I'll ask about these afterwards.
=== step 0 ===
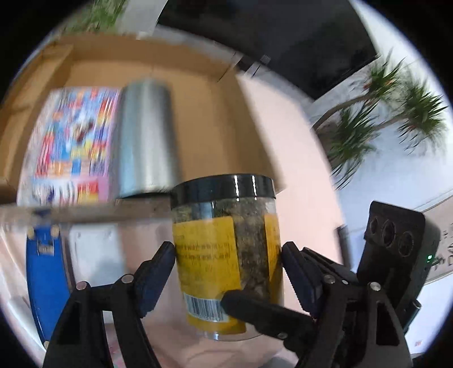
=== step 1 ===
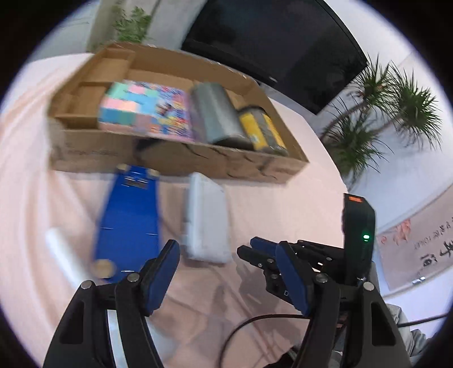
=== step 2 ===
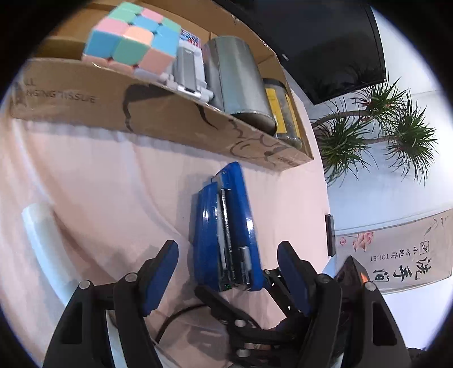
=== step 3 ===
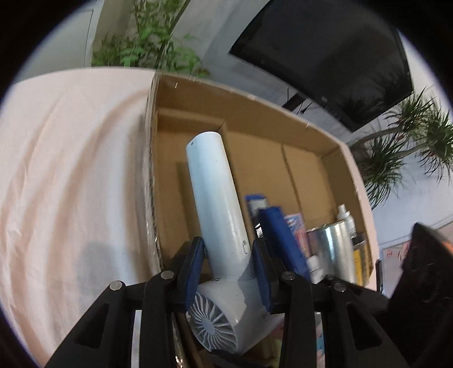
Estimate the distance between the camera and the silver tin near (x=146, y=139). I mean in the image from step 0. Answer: 16.4 cm
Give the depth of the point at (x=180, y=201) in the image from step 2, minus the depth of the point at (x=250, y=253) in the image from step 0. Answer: 8.3 cm
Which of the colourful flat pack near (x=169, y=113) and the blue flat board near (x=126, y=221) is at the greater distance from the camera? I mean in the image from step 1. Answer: the colourful flat pack
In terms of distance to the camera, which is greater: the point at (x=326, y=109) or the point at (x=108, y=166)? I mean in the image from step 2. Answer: the point at (x=326, y=109)
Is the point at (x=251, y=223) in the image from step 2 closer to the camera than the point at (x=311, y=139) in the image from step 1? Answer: yep
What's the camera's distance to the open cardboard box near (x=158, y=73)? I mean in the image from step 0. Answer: 29.7 cm
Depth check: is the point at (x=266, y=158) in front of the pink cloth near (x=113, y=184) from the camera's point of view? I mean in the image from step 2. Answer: nope
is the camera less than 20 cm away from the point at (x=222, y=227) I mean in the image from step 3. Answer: yep
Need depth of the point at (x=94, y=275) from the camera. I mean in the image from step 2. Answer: 9.5 cm
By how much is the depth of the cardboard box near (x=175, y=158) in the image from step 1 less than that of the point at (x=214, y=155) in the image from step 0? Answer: 10.7 cm
